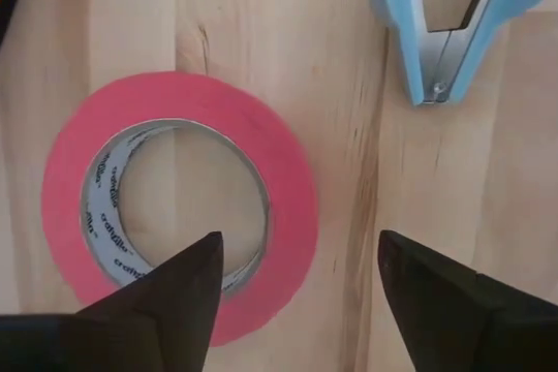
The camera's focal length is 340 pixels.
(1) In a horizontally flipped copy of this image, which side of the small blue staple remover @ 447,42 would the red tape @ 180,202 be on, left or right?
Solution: right
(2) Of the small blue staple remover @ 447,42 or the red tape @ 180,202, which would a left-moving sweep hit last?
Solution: the red tape
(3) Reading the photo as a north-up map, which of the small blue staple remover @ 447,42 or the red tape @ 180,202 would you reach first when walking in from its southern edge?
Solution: the red tape
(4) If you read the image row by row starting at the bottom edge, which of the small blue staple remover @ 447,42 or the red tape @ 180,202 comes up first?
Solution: the red tape
